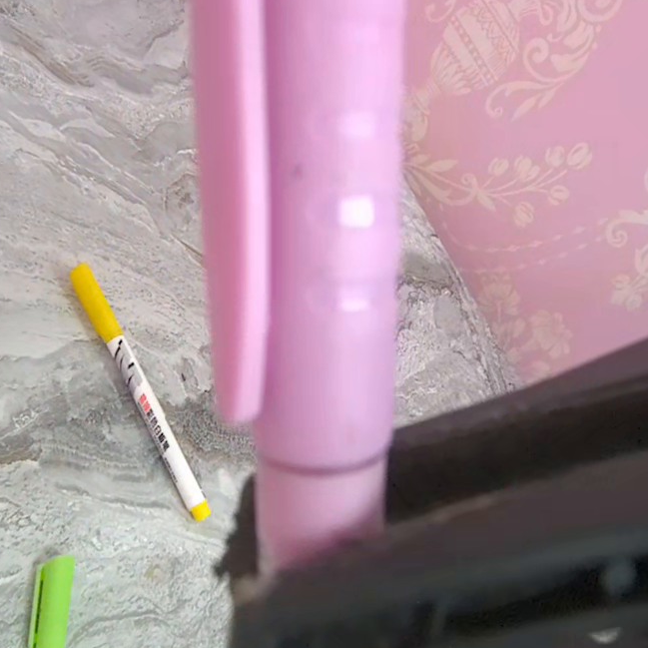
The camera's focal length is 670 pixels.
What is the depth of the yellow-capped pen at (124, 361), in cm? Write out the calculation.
True size ≈ 14.3 cm
Opposite edges: (76, 266), (205, 520)
Size in pixels = √((205 - 76)² + (520 - 266)²) = 285 px
Distance from the camera = focal length × true size / size in pixels = 670 × 14.3 / 285 = 33.6 cm
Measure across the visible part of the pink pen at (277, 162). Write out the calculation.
True size ≈ 1.5 cm
Opposite edges: (200, 161), (400, 164)
Size in pixels = √((400 - 200)² + (164 - 161)²) = 200 px
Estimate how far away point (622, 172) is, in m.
0.648
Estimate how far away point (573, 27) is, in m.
0.647
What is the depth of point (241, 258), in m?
0.051
